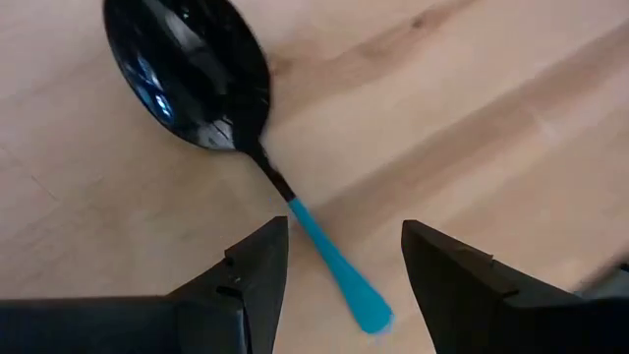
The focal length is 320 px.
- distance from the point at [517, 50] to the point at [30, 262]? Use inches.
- 8.0 inches
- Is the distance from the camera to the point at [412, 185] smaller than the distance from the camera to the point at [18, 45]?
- No
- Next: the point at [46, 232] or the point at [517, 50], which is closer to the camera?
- The point at [46, 232]
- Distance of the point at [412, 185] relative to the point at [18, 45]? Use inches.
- 5.6 inches
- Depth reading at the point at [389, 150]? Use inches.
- 5.3 inches
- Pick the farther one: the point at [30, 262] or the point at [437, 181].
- The point at [437, 181]
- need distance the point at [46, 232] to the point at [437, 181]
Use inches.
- 6.0 inches
